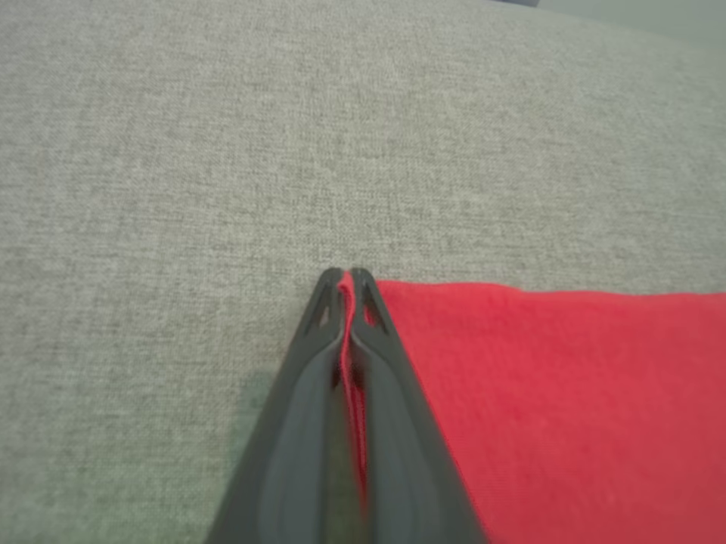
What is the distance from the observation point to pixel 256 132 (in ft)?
0.365

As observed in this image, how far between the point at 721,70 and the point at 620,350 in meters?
0.193

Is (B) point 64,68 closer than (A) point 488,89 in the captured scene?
Yes

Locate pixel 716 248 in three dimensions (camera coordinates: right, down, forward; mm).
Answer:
(123, -8, 134)

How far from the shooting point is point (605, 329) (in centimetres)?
10.7

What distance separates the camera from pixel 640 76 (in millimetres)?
171

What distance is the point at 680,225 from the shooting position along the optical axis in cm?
13.4

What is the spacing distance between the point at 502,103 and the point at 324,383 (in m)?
0.125

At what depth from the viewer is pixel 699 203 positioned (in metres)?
0.141

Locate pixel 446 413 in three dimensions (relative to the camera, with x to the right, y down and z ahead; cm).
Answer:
(2.0, 3.3, 9.0)

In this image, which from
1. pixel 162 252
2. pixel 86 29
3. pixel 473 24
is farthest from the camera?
pixel 473 24

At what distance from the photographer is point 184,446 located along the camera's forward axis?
0.255ft

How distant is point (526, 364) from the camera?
0.326 ft

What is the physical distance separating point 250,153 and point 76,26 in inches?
3.33

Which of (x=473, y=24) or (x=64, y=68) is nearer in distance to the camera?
(x=64, y=68)

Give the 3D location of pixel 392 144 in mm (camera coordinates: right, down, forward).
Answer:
(10, -42, 120)

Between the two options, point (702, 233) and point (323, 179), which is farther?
point (702, 233)

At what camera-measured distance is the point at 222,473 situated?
0.078 meters

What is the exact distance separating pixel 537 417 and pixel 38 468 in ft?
0.369

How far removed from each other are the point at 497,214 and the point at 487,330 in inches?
1.51

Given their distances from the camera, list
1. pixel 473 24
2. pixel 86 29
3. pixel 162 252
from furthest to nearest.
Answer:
pixel 473 24
pixel 86 29
pixel 162 252

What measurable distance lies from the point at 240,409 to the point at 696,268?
148 millimetres

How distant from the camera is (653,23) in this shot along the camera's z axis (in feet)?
1.579
